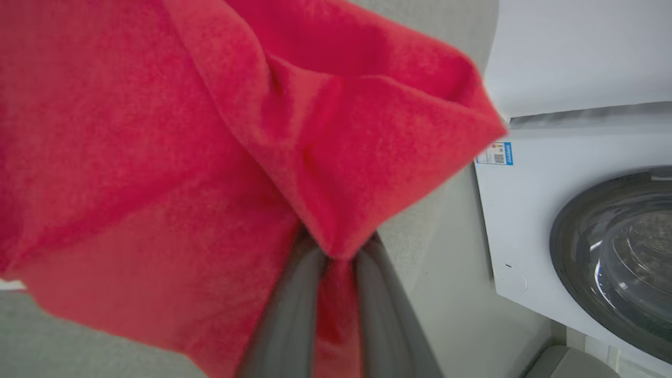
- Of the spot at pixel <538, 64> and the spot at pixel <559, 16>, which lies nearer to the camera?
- the spot at pixel <559, 16>
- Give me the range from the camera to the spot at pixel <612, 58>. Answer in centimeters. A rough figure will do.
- 45 centimetres
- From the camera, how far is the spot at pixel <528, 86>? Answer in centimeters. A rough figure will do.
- 59 centimetres
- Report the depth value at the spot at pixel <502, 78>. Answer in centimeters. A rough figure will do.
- 61 centimetres
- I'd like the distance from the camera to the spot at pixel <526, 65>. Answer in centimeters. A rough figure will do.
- 55 centimetres
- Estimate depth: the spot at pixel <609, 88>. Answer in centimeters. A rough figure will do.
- 50 centimetres
